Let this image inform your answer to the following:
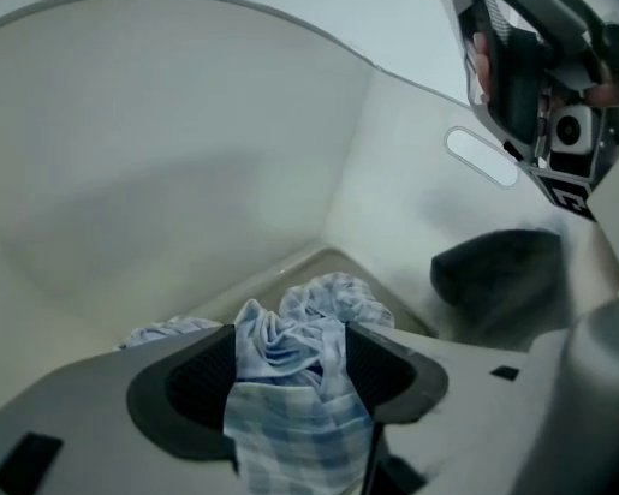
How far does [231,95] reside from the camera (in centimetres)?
14.9

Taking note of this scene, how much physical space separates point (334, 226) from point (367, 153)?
0.20 metres

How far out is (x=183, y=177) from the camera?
16.8 cm

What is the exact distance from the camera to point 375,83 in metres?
0.27

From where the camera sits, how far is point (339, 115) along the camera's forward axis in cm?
27.3

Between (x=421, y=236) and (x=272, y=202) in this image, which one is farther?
(x=421, y=236)

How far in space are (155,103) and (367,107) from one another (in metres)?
0.35

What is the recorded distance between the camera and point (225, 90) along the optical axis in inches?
5.55

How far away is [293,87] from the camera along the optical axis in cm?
18.7

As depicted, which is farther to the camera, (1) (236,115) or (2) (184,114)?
(1) (236,115)

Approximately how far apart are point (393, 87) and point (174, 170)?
0.46m

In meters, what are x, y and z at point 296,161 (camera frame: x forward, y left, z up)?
(0.277, 0.019, 0.141)

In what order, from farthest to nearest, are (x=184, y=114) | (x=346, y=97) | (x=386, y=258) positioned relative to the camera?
1. (x=386, y=258)
2. (x=346, y=97)
3. (x=184, y=114)

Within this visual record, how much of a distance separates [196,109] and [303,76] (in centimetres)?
14.6

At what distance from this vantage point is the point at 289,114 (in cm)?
21.3

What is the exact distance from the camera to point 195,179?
0.590 feet

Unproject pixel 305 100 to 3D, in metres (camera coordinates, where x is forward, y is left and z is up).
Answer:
(0.212, 0.000, 0.207)
